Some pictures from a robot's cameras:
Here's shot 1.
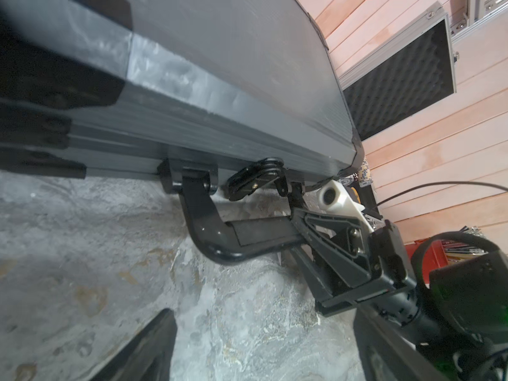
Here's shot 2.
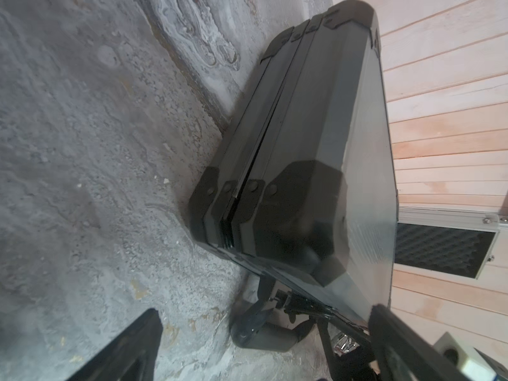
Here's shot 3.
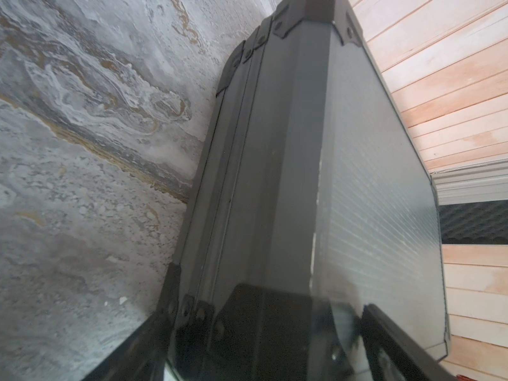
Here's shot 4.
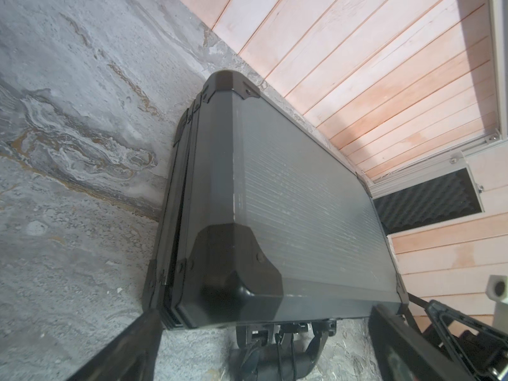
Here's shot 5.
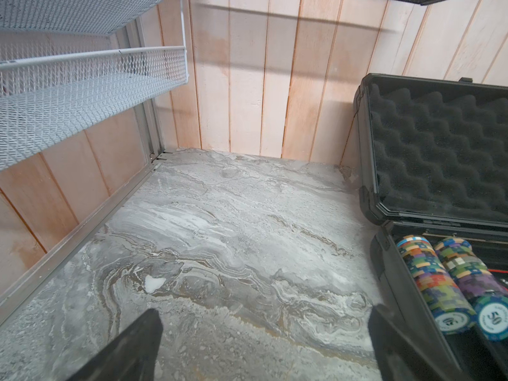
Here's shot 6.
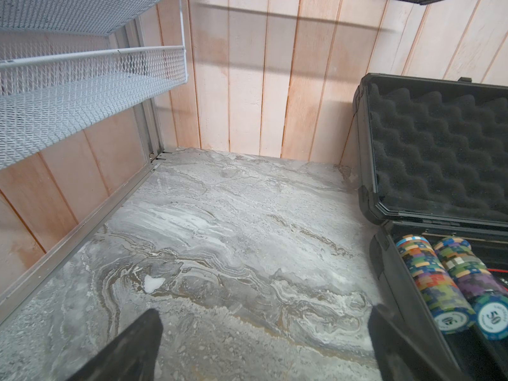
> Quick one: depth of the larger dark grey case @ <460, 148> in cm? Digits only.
29.1
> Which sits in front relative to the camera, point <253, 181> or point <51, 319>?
point <51, 319>
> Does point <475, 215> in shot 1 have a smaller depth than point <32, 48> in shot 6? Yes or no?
No
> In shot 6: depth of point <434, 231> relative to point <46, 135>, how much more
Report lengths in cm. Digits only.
7.8
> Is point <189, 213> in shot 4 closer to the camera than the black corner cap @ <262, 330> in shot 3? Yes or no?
No
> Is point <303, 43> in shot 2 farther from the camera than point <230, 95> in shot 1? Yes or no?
Yes
